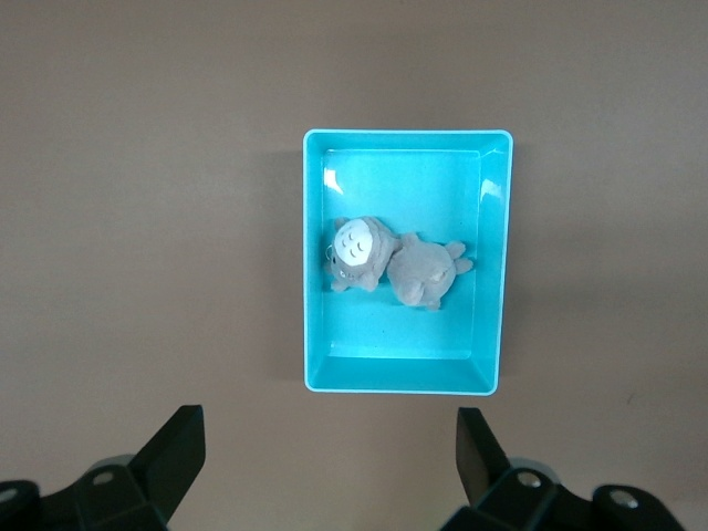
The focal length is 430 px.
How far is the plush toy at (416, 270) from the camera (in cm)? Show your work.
Actual size ≈ 8.8 cm
Edges: (388, 265), (454, 278)
Size in pixels = √((454 − 388)² + (278 − 265)²) = 67 px
Depth = focal length × actual size ÷ size in pixels = 430 × 8.8 ÷ 67 = 56.5 cm
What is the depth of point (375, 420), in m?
0.65
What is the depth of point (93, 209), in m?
0.62
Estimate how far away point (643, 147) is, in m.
0.58
